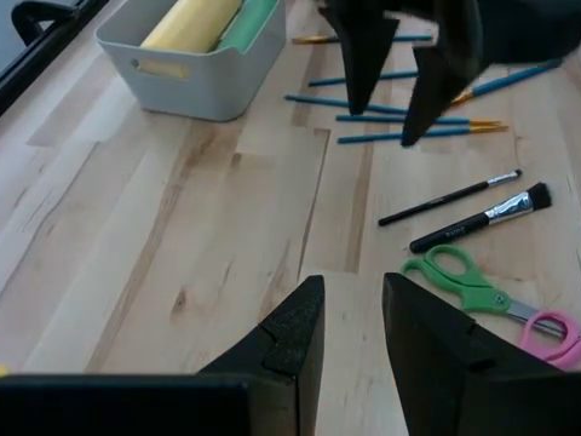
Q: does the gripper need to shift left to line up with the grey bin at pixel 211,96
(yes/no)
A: Yes
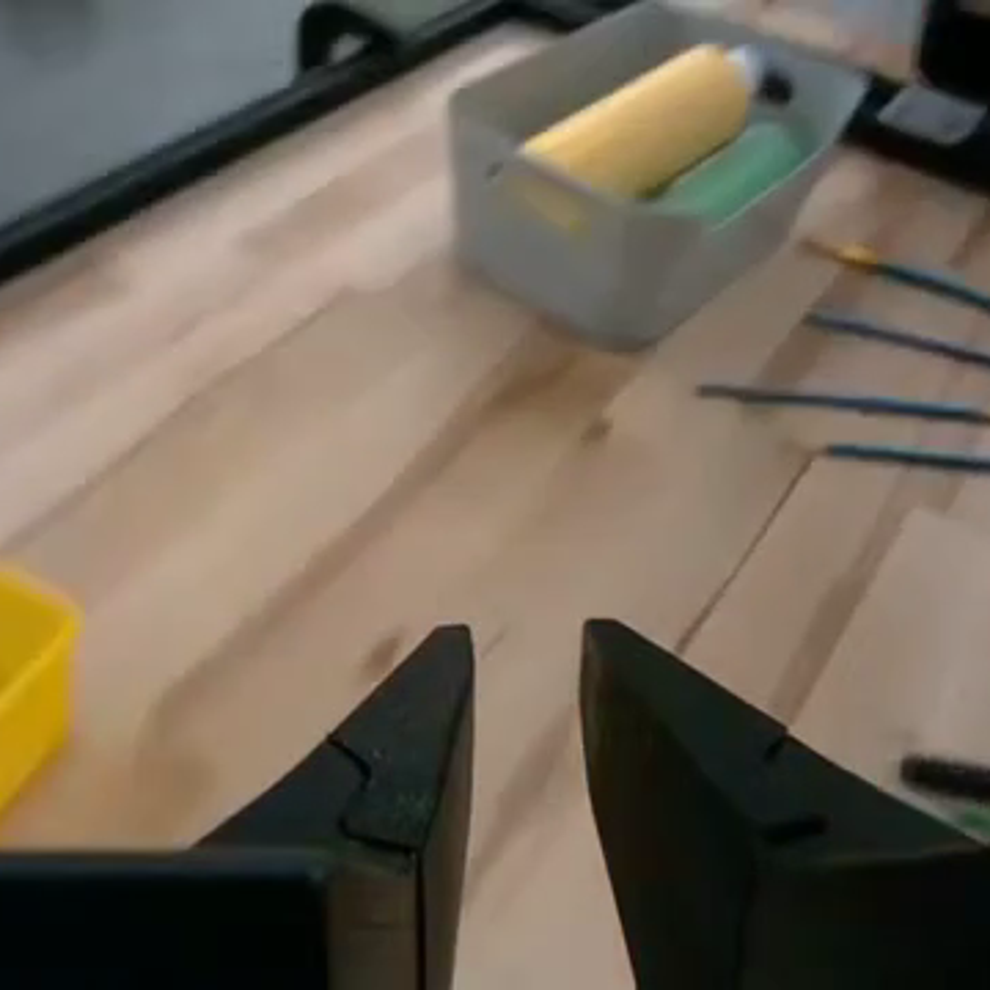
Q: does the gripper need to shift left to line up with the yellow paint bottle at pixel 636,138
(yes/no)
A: No
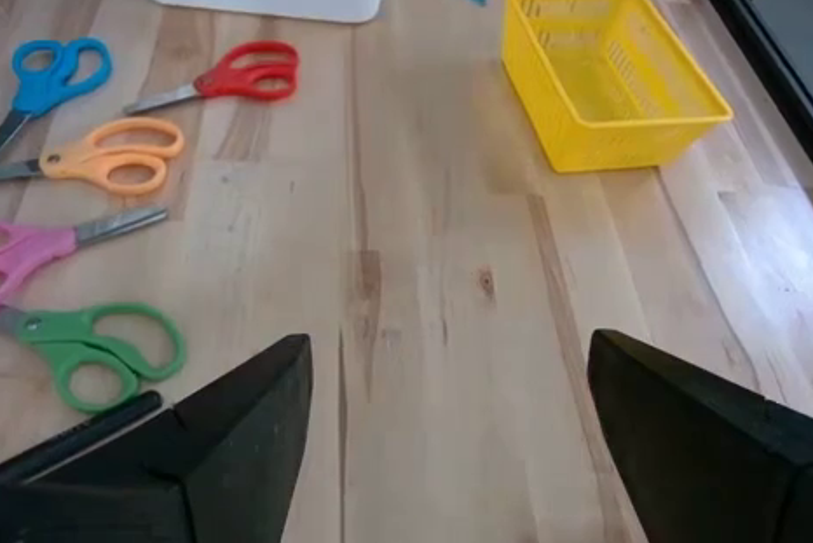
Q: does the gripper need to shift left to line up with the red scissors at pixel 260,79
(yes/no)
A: Yes
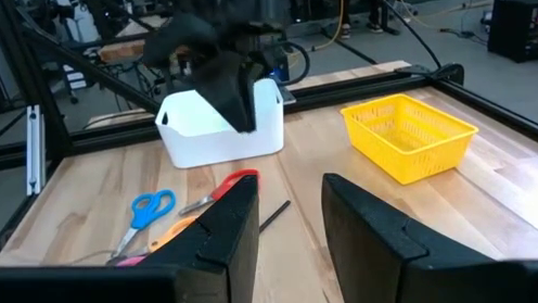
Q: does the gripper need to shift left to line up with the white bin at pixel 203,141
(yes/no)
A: Yes
